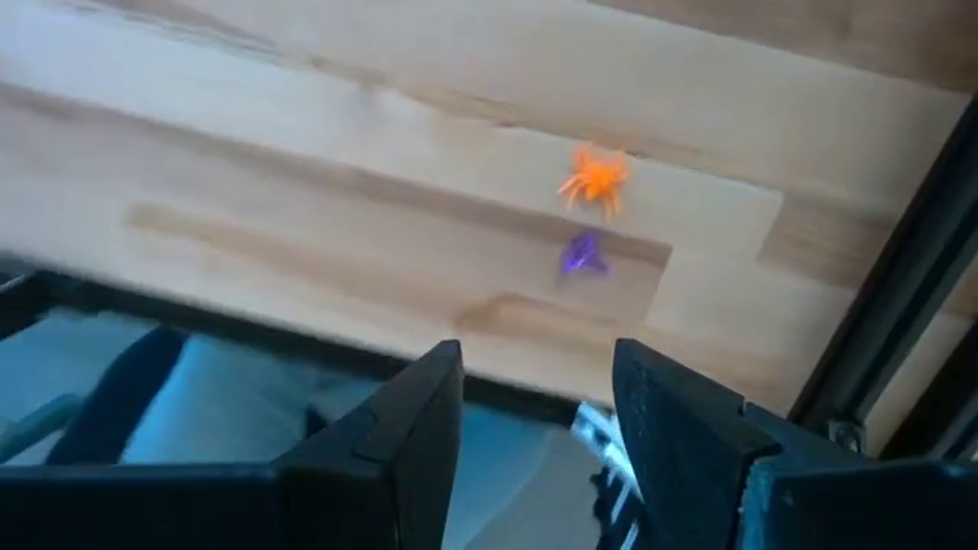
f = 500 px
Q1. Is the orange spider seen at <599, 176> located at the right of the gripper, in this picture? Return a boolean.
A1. true

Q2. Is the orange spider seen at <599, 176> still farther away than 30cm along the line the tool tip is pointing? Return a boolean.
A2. false

